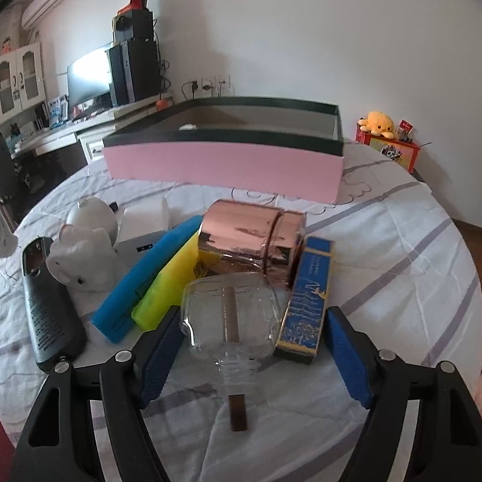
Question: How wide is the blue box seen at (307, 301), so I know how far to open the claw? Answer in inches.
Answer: Best guess: 0.7 inches.

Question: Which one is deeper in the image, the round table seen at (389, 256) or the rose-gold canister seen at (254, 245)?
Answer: The round table sits farther back.

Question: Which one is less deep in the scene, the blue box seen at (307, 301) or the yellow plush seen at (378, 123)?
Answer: Looks like the blue box.

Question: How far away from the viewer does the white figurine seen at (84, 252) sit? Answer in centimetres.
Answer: The white figurine seen at (84, 252) sits about 10.9 centimetres away.

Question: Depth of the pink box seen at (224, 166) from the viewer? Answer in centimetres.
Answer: Its depth is about 20.6 centimetres.

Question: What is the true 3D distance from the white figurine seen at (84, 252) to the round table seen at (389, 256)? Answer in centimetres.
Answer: Somewhere around 20.1 centimetres.

